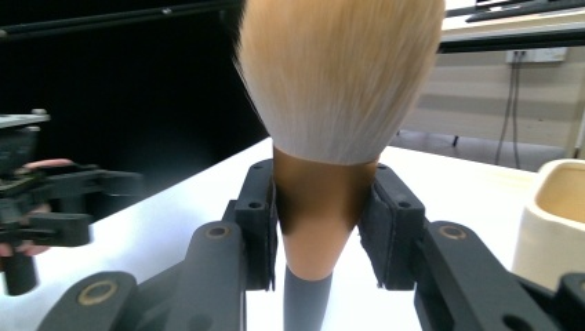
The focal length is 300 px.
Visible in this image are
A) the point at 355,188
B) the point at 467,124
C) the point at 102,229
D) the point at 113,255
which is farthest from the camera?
the point at 467,124

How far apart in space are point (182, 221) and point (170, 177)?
1.028 metres

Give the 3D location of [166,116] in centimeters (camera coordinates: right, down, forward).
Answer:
(-55.0, -21.1, 131.0)

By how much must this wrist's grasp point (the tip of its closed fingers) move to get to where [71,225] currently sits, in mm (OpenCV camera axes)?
(-164, 36, 96)

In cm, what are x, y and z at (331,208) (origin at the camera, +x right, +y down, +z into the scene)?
(1.1, 1.2, 8.5)

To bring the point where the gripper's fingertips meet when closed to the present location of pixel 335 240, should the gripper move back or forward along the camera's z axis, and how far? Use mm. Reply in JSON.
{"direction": "back", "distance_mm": 18}

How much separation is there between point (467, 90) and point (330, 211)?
4.862ft

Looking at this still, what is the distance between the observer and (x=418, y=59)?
0.063 meters

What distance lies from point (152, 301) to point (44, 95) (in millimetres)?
1279

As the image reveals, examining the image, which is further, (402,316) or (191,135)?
(191,135)

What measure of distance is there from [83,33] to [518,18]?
1609mm

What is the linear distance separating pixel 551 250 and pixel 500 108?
4.382 feet

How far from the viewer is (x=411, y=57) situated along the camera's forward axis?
61 millimetres

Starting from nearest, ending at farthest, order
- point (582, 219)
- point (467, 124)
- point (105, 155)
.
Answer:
point (582, 219) < point (105, 155) < point (467, 124)

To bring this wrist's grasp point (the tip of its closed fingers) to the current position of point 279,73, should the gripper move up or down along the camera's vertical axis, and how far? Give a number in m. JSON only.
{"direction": "up", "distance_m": 0.027}

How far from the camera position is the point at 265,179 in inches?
3.57

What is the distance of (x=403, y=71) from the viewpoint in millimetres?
63

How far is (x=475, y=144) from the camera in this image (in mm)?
1446

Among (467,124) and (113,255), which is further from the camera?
(467,124)

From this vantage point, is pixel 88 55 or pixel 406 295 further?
pixel 88 55

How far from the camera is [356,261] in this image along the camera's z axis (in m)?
0.305

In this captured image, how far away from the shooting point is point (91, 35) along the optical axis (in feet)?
3.513

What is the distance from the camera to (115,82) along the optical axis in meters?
1.149

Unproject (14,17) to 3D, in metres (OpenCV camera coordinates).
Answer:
(-0.866, -0.461, 0.935)

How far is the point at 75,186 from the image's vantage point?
0.922 feet

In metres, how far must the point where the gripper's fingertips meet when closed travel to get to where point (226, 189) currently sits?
0.401

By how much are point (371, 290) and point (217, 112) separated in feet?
4.400
